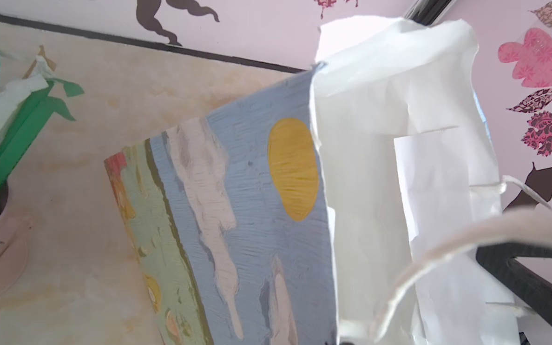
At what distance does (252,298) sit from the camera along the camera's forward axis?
13.4 centimetres

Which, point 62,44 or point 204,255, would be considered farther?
point 62,44

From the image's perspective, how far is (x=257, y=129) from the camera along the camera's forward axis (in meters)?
0.11

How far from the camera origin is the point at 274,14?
676 mm

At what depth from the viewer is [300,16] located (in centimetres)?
70.2

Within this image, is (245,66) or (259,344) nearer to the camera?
(259,344)

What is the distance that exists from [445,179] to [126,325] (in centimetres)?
35.2

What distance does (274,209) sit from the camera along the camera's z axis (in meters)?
0.11

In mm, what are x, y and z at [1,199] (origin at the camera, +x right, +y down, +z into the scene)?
(-204, 21, 280)

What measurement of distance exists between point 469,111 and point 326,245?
121 millimetres

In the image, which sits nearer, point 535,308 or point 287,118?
point 287,118

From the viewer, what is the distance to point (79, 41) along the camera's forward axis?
53.6 cm

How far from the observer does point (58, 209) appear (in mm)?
399

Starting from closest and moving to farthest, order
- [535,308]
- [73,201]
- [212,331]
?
[535,308] → [212,331] → [73,201]

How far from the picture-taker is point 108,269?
1.255ft

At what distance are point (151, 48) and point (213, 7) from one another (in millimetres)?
131

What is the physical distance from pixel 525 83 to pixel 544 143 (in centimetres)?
12.8

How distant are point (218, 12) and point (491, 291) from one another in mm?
632

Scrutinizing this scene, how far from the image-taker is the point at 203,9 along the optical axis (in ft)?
2.04

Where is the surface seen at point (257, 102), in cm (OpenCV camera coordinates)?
(-0.5, -2.2, 10.8)

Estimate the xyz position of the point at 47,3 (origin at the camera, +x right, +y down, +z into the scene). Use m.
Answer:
(-0.325, -0.228, 0.538)

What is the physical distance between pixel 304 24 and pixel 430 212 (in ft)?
2.11

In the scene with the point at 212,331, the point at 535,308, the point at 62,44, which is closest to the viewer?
the point at 535,308
